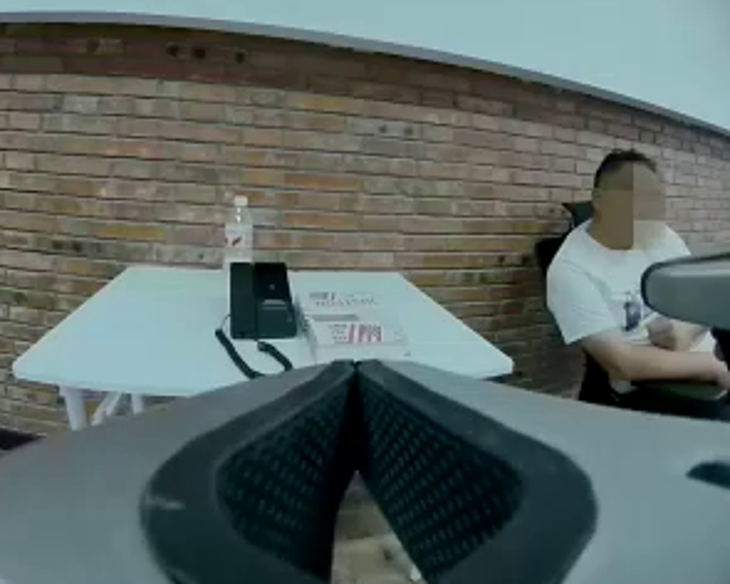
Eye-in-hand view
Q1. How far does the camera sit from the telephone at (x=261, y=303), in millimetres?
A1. 717 millimetres

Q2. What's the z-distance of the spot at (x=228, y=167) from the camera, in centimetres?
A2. 98.9 centimetres

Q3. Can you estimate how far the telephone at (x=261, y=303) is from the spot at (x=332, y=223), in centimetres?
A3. 47.6 centimetres

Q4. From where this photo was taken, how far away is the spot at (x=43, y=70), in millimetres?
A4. 747 millimetres

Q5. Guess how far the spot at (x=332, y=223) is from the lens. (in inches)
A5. 44.2 inches

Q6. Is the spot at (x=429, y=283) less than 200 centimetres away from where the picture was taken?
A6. Yes

